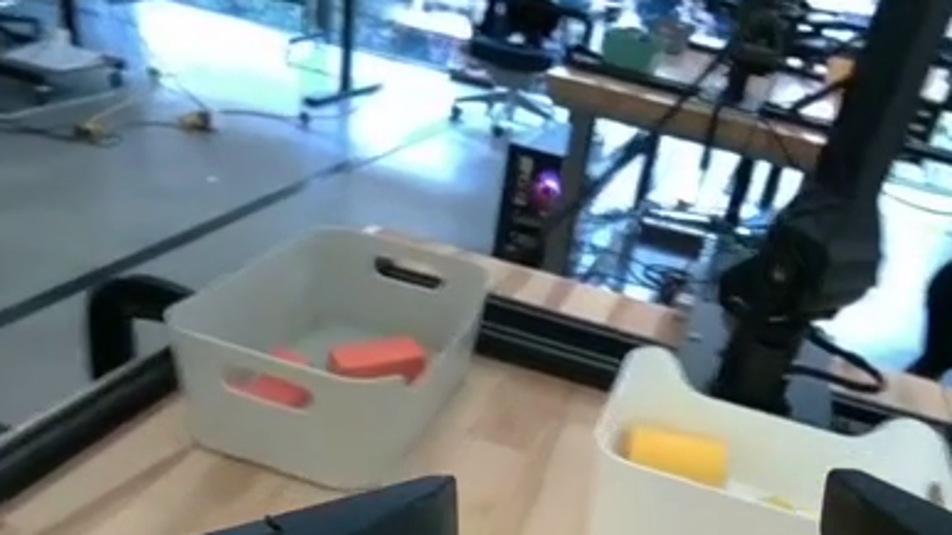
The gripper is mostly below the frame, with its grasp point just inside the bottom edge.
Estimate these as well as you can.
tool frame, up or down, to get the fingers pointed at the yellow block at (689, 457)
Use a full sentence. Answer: To aim directly at the yellow block at (689, 457), the end effector must shift, in its own frame, down.
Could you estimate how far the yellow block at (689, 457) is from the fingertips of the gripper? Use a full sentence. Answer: From the fingertips, the distance to the yellow block at (689, 457) comes to 0.422 m.
